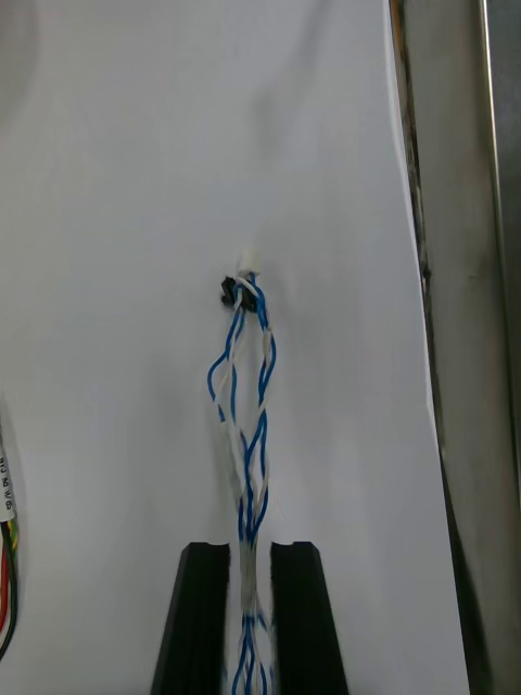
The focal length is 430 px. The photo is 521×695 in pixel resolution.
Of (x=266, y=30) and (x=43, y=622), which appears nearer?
(x=266, y=30)

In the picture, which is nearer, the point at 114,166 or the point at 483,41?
the point at 483,41

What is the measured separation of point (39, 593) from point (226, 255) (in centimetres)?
13.0

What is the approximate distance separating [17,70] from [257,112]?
7.3cm

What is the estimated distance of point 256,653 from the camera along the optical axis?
0.462ft

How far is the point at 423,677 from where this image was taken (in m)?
0.141

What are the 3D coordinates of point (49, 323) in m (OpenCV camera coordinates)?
(-0.064, -0.008, 0.134)

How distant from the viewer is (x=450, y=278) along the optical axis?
0.408ft

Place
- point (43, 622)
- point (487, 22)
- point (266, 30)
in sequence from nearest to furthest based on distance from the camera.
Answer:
point (487, 22) → point (266, 30) → point (43, 622)

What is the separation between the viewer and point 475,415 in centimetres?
12.3

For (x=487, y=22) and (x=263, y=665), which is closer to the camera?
(x=487, y=22)

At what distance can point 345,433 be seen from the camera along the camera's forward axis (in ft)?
0.449

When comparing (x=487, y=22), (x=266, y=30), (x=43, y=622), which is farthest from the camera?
(x=43, y=622)

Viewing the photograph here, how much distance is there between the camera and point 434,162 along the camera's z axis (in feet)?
0.397

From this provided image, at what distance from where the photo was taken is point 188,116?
12.7cm

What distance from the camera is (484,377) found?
118 mm

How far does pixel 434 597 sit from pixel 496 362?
0.274ft

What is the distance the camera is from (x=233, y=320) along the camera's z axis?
0.437 feet

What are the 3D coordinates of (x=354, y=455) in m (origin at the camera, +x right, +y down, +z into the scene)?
(0.033, 0.035, 0.137)

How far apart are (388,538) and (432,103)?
13.3 cm

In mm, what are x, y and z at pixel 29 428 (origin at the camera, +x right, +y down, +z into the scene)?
(-72, 26, 138)

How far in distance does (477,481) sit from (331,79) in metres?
0.127
